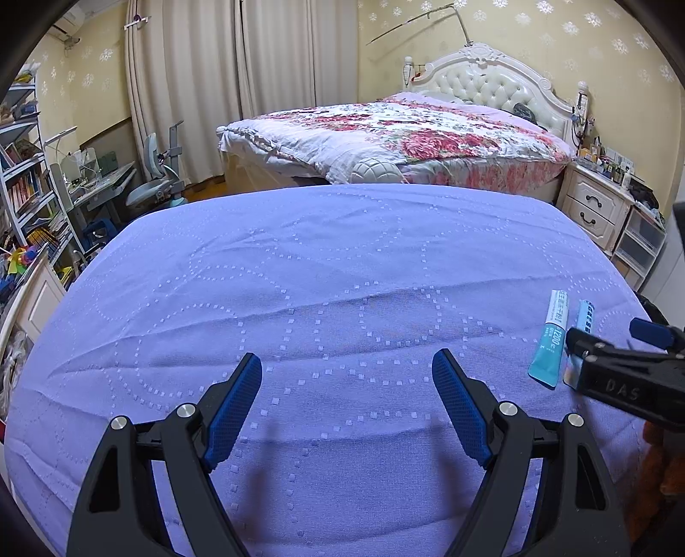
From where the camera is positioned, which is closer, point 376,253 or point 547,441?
point 547,441

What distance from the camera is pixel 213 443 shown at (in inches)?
2.37

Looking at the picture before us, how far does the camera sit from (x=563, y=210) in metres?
1.234

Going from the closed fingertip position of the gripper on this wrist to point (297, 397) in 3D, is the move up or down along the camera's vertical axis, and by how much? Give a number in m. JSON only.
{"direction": "down", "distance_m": 0.026}

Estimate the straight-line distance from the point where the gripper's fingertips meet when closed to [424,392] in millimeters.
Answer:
50

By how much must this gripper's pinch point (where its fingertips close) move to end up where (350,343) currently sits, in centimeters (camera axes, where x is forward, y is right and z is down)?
(3.1, 0.3, 0.0)

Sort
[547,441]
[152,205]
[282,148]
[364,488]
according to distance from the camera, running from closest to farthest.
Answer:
[547,441] → [364,488] → [282,148] → [152,205]

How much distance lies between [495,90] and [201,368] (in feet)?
8.128

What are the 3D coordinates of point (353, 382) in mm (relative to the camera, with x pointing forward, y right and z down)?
(142, 4, 53)

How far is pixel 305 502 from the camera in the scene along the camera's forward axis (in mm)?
92

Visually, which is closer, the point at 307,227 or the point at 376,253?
the point at 376,253

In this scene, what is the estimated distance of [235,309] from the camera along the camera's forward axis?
0.187 meters

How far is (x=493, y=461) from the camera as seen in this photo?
54 mm

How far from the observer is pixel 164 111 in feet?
5.022

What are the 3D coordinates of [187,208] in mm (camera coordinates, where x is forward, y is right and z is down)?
(352, -254, -127)

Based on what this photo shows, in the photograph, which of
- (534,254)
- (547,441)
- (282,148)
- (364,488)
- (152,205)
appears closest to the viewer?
(547,441)

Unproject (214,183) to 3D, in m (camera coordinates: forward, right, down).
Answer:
(2.302, -1.356, -1.076)

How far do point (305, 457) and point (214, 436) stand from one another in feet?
0.213

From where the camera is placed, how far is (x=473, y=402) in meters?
0.075

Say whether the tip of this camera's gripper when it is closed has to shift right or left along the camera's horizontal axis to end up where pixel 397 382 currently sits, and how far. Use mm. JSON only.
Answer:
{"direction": "right", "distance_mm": 29}

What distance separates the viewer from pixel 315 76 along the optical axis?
2.108m

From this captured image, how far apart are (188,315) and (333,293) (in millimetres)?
119

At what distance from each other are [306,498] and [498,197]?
1.355ft

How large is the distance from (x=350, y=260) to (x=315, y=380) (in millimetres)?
113

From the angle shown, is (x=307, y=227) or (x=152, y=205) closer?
(x=307, y=227)

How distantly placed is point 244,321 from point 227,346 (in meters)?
0.023

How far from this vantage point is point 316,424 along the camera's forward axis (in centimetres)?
12.3
